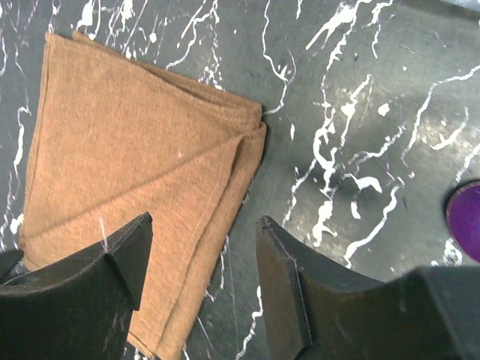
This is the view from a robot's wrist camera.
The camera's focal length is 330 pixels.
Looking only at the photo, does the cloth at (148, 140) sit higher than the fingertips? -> yes
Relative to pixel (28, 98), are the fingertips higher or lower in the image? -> lower
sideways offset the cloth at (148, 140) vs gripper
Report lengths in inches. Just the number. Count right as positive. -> -2.1
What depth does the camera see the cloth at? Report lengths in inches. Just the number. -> 11.3
